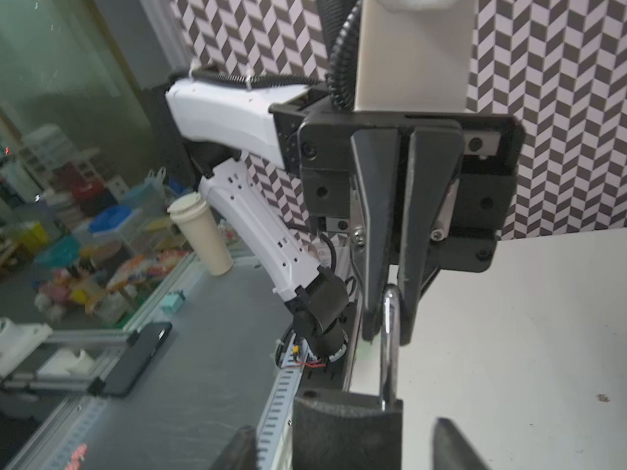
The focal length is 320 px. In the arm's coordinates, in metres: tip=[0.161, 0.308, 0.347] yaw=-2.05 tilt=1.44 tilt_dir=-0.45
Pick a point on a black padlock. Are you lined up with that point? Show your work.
Black padlock: pixel (346, 427)
Spot straight below the gripper: (334, 447)
Gap right in the picture ~ 0.007 m
Gap up in the picture ~ -0.003 m
Picture right, in the arm's axes = (cos(yaw), sin(yaw)) = (cos(-2.05), sin(-2.05)) = (-0.461, -0.887)
Picture up, in the arm's axes = (-sin(yaw), cos(yaw)) = (0.887, -0.461)
Move = gap right * picture right + gap up * picture up = 0.007 * (-0.461, -0.887) + (-0.003) * (0.887, -0.461) = (-0.006, -0.005) m
Goal = tip + move = (0.161, 0.308) + (-0.006, -0.005) = (0.155, 0.303) m
Distance to move = sqrt((-0.006)**2 + (-0.005)**2) = 0.008 m
Lined up (within 0.02 m)? 0.008 < 0.02, so yes
